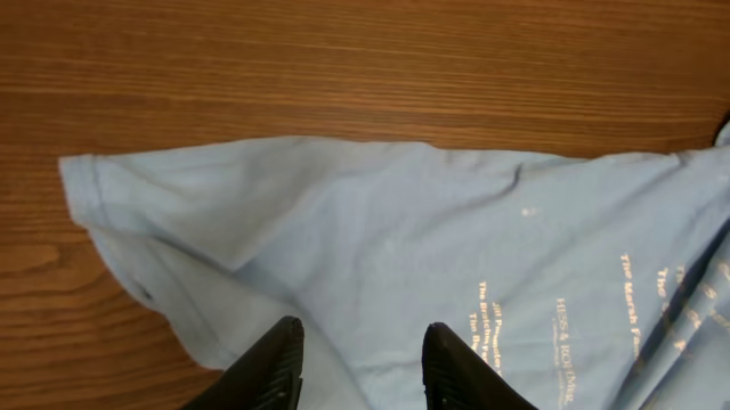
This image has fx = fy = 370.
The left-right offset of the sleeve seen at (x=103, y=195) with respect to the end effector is 0.151m to the left.
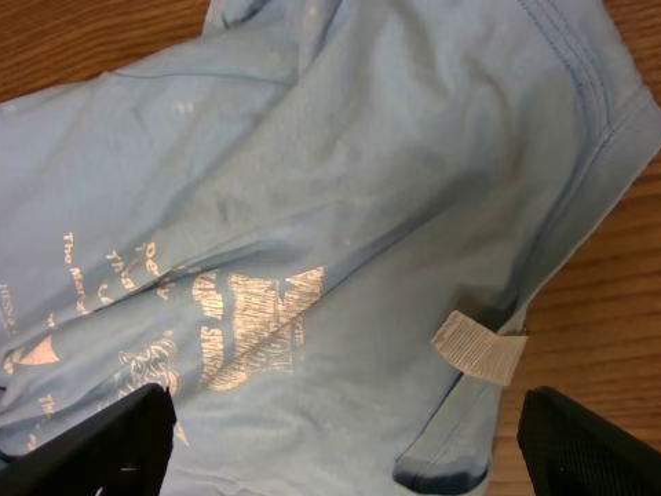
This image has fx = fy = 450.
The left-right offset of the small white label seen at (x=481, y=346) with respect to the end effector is 0.065m to the right.
